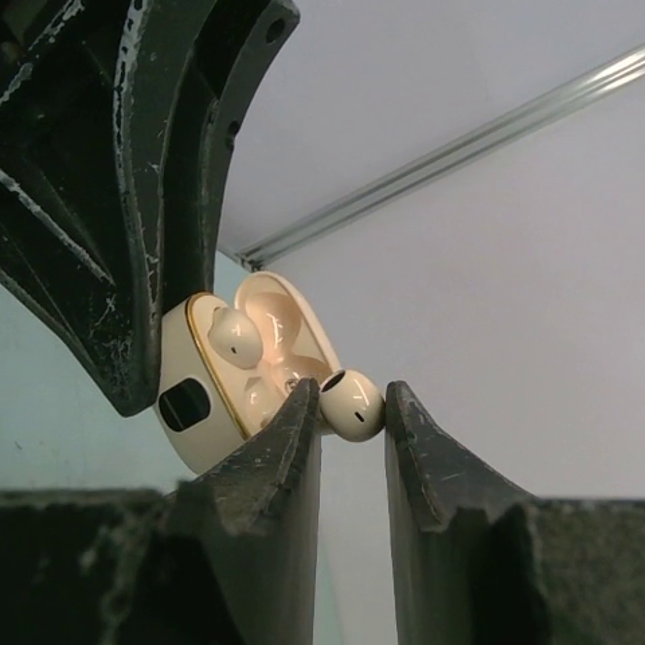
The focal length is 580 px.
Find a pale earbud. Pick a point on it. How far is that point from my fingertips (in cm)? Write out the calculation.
Where the fingertips would meet: at (352, 393), depth ≈ 14.9 cm
Pale earbud: at (352, 403), depth ≈ 14.1 cm
Forward = object depth - fingertip depth = 14.1 - 14.9 = -0.8 cm
Right of the fingertips ≈ 0.0 cm
Down from the fingertips ≈ 0.2 cm
Straight-line distance = √(forward² + right² + down²) = √((-0.8)² + 0.0² + 0.2²) = 0.8 cm
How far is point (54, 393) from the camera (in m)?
0.490
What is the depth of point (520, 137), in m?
0.863
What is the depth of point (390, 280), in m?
0.888
